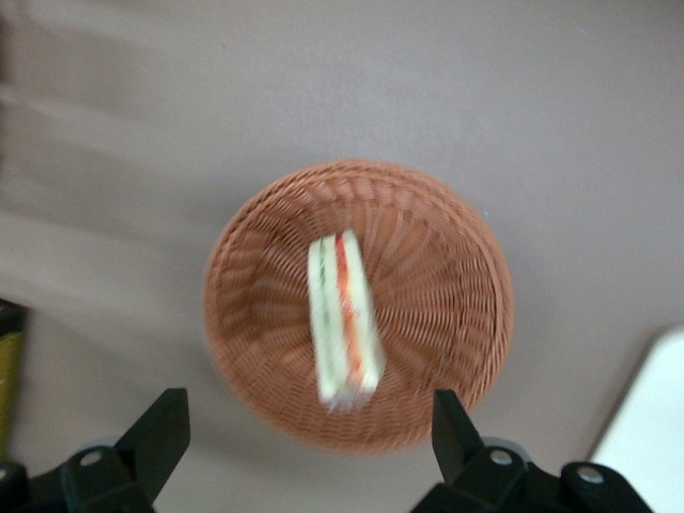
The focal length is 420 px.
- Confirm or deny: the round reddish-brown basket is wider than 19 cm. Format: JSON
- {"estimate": true}
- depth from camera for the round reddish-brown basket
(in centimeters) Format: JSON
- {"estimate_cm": 40.9}
